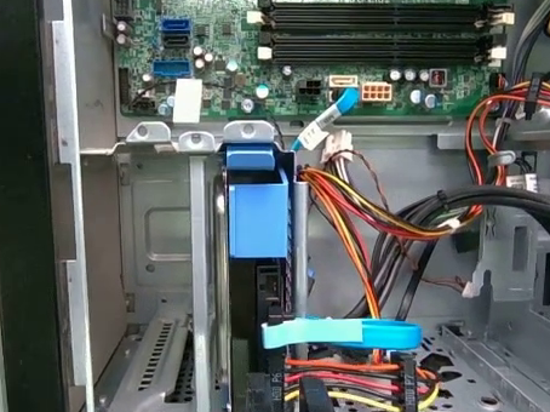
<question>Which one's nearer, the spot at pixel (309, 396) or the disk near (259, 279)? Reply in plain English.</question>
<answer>Of the spot at pixel (309, 396) and the disk near (259, 279), the camera is closer to the spot at pixel (309, 396).</answer>
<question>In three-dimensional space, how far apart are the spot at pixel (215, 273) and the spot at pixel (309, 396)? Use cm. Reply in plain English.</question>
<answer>Between the spot at pixel (215, 273) and the spot at pixel (309, 396), the distance is 6 centimetres.</answer>
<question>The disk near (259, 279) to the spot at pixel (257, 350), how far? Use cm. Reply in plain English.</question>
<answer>The disk near (259, 279) and the spot at pixel (257, 350) sit about 3 centimetres from each other.</answer>
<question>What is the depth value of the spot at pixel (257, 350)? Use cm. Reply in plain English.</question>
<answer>The spot at pixel (257, 350) lies at roughly 18 centimetres from the camera.</answer>
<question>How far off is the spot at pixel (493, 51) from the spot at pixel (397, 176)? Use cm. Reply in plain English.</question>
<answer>The Euclidean distance from the spot at pixel (397, 176) to the spot at pixel (493, 51) measures 9 centimetres.</answer>
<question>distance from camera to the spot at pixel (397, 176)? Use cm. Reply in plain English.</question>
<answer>The depth of the spot at pixel (397, 176) is 33 centimetres.</answer>
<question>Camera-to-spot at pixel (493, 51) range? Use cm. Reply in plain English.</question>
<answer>In this image, the depth of the spot at pixel (493, 51) is roughly 29 centimetres.</answer>
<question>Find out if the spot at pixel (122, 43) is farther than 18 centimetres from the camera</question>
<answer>Yes</answer>
